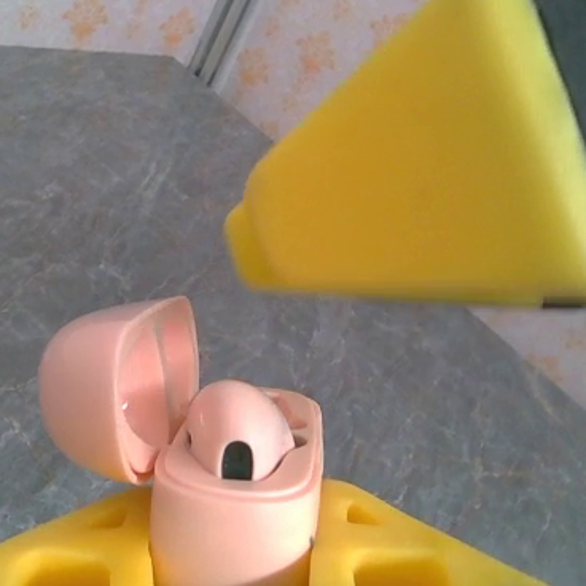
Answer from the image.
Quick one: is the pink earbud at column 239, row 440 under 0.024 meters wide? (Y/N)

Y

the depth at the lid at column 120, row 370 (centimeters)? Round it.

7

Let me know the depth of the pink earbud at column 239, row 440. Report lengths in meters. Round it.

0.07

